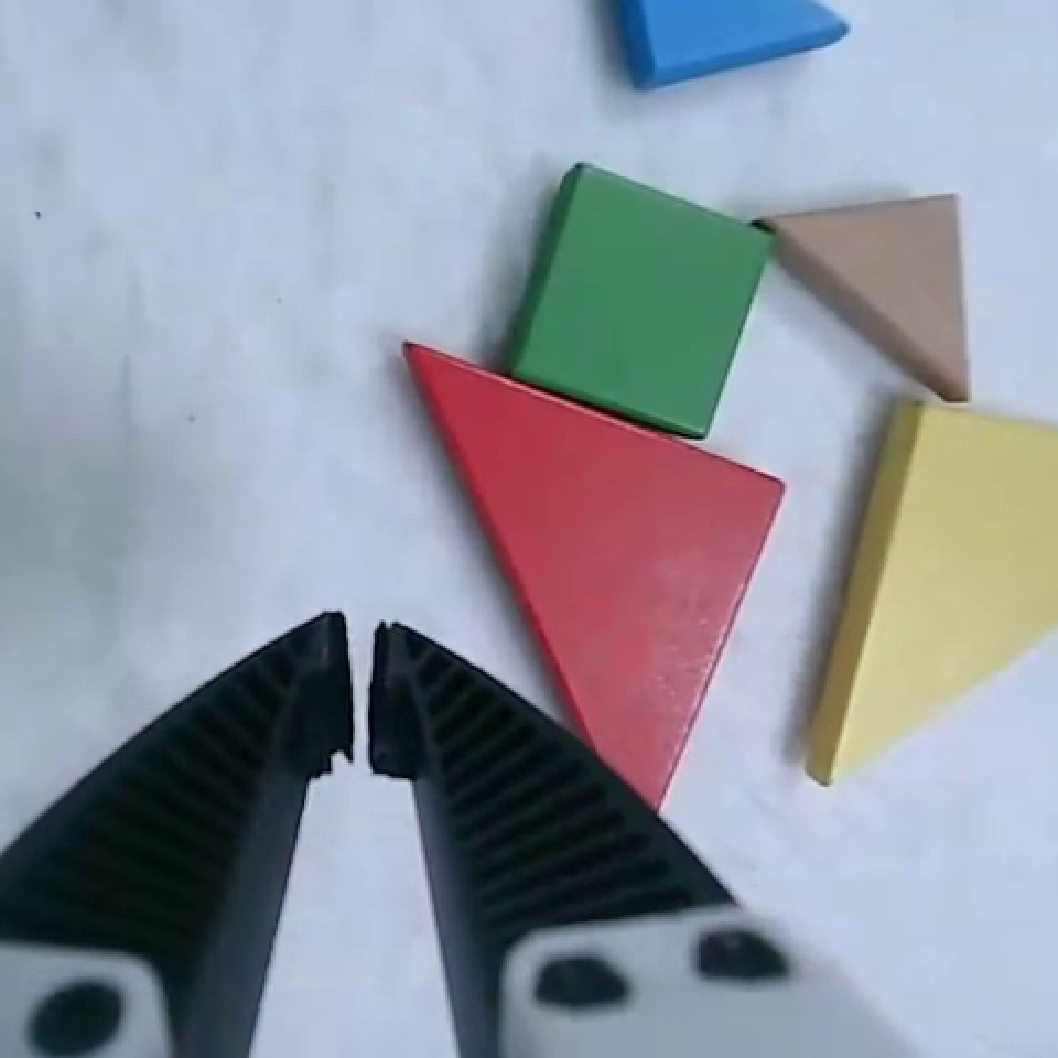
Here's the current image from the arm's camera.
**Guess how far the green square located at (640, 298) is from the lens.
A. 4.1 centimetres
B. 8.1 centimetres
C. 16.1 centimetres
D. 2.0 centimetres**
C.

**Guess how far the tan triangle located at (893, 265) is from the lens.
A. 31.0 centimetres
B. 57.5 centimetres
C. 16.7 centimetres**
C.

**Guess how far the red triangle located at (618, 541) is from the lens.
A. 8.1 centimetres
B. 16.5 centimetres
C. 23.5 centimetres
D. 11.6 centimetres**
B.

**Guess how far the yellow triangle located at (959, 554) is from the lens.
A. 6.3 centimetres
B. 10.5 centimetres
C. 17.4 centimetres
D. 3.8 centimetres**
C.

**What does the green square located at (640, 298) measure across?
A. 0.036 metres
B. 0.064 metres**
A.

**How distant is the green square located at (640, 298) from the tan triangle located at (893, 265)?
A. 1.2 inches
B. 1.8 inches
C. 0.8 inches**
B.

